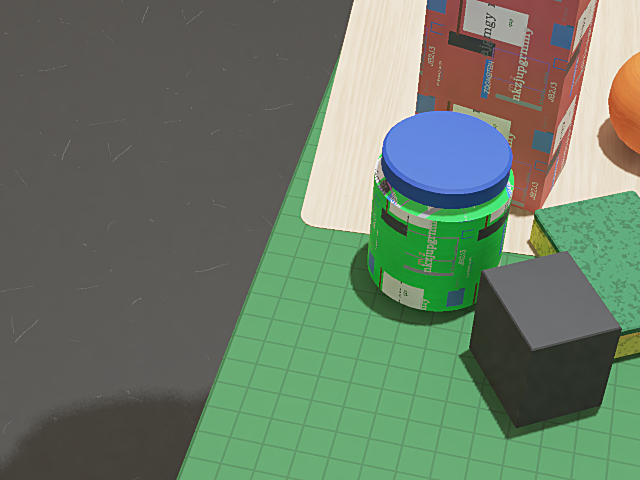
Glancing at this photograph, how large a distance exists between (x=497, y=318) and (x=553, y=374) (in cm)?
4.4

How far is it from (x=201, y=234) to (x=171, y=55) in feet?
1.475

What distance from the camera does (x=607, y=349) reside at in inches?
29.74

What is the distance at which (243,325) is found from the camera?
828 millimetres

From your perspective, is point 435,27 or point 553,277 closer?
point 553,277

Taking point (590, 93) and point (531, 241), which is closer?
point (531, 241)

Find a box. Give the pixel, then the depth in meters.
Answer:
[543, 338], 0.738 meters

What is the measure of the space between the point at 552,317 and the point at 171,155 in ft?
4.703

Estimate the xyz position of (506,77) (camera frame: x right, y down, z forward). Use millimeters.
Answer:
(116, -101, 852)

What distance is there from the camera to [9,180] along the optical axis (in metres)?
2.071

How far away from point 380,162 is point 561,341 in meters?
0.158

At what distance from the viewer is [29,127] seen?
7.105ft

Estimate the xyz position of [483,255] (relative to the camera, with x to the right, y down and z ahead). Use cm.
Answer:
(9.7, 0.9, 81.2)

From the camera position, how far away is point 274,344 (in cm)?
81.8

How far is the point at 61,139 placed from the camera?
84.51 inches

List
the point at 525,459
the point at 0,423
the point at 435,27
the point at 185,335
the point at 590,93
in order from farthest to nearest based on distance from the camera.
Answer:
the point at 185,335 > the point at 0,423 > the point at 590,93 > the point at 435,27 > the point at 525,459

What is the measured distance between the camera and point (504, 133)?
0.880 metres

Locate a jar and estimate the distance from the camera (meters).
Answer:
(439, 209), 0.783 meters

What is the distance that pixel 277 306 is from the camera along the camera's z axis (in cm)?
84.1
